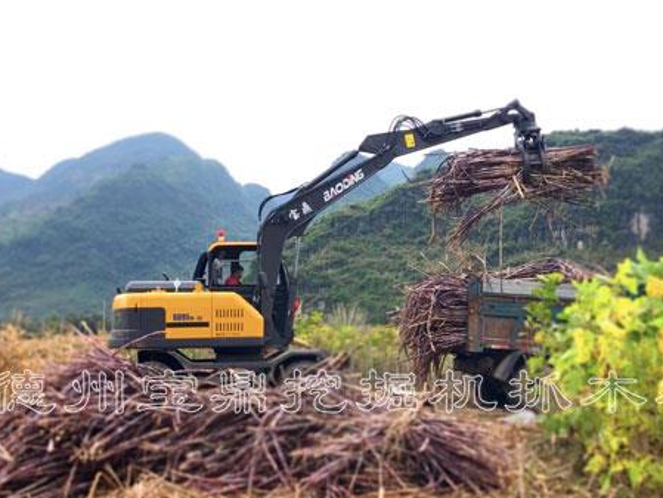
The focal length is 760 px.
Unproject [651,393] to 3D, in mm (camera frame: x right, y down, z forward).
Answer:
(1664, 752, 3898)

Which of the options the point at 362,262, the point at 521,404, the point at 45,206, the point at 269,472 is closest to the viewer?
the point at 269,472

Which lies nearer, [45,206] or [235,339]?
[235,339]

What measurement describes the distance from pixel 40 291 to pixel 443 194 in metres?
42.4

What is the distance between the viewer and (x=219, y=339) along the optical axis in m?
8.40

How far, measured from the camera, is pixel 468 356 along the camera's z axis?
920 centimetres

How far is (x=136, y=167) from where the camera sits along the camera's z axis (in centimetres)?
6866

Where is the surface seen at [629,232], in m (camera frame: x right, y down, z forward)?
(7.29, -0.40, 18.37)

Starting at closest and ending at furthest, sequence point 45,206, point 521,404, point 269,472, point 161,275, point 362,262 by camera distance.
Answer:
point 269,472
point 521,404
point 161,275
point 362,262
point 45,206

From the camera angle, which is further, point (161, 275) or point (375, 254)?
point (375, 254)

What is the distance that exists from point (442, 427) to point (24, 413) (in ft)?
8.77

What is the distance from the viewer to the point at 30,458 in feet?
15.5

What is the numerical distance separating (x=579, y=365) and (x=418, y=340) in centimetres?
523

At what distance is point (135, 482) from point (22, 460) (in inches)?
29.8

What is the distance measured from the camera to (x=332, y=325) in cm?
954

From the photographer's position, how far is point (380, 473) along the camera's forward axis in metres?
4.11

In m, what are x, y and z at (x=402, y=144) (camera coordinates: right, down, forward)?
(0.92, -1.36, 9.83)

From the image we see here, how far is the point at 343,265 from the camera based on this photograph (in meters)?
16.3

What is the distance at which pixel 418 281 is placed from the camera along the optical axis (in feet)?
32.4

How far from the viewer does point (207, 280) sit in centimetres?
919

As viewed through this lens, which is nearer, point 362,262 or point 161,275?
point 161,275

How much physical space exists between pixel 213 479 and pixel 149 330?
4127mm

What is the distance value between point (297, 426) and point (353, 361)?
119 centimetres
